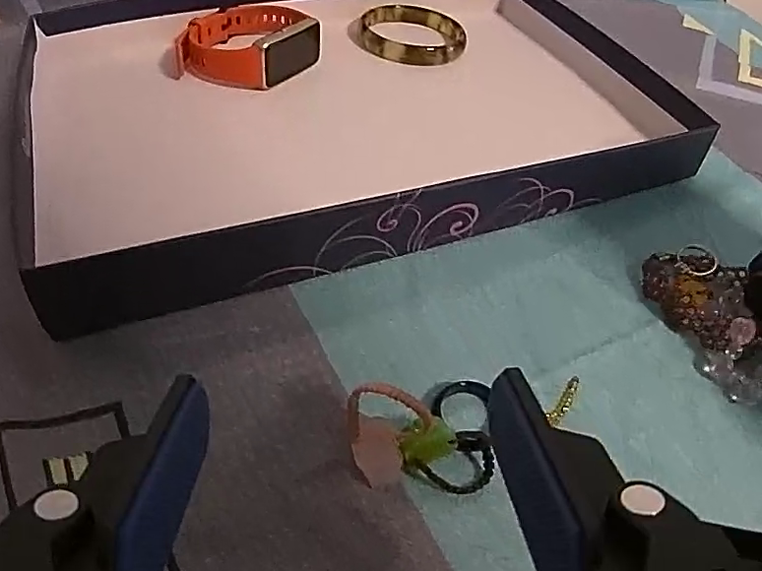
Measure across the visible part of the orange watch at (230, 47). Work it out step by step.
Physical span ≈ 7.1 cm
Opposite edges: (174, 47), (319, 47)
Span in the image = 319 − 174 = 145 px
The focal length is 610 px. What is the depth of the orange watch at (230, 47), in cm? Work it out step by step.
Distance = focal length × physical span ÷ span in the image = 610 × 7.1 ÷ 145 = 29.9 cm
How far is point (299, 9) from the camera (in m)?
0.322
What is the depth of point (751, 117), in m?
0.325
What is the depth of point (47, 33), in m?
0.273
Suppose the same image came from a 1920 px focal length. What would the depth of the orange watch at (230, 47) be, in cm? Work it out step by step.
Distance = focal length × physical span ÷ span in the image = 1920 × 7.1 ÷ 145 = 94.0 cm
